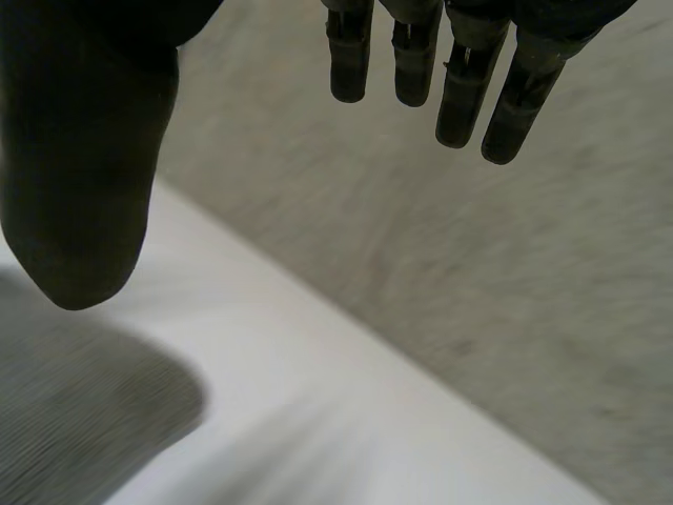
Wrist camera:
Query: Quick sanity check: the point at (632, 204) more than 0.9 m out from the camera? Reply YES or NO.
Result: NO
Query: Give an estimate of the distance between the point at (637, 295) and the point at (632, 204). In metres, please.
Result: Approximately 0.120 m
Query: Find the distance between the point at (210, 169) and the point at (565, 486). In metres, please.
Result: Approximately 0.784 m
Query: Depth comparison between the point at (637, 295) and the point at (210, 169): which is farther?
Result: The point at (210, 169)
Query: Are the camera and the point at (565, 486) separated by more than 1 m? Reply YES or NO.
Result: NO
